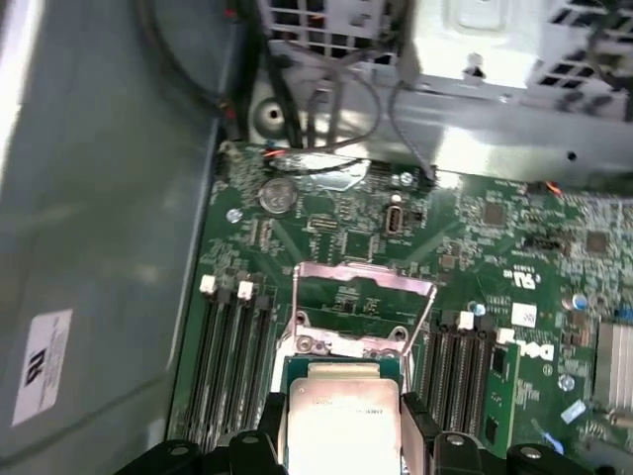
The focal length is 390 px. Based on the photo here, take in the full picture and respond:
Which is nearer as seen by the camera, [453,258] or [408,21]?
[408,21]

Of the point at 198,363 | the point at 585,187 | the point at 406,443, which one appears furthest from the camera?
the point at 585,187

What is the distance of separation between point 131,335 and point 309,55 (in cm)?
18.7

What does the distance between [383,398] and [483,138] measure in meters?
0.170

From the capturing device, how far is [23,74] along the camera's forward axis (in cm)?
7.8

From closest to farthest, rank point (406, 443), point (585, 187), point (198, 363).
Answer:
point (406, 443)
point (198, 363)
point (585, 187)

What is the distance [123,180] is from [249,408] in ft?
0.452

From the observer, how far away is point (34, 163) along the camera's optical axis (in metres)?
0.098

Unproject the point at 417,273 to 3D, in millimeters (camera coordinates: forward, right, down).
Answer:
(219, 57, 17)

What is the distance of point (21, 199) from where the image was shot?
0.314 ft

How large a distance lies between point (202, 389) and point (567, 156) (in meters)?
0.254

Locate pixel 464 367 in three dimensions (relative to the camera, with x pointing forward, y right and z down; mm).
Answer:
(209, 80, 67)

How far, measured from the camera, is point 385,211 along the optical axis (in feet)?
0.731

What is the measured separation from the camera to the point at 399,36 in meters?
0.167

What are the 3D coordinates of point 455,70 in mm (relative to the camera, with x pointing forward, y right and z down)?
(145, 52, -64)

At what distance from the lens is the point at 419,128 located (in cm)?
24.2

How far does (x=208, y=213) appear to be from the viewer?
22.7cm

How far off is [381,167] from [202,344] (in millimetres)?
140

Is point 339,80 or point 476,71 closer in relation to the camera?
point 476,71

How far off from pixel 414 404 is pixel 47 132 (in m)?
0.144

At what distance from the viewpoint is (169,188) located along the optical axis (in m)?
0.182

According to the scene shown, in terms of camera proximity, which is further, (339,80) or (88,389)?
(339,80)

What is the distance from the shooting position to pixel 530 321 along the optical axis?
0.214 metres
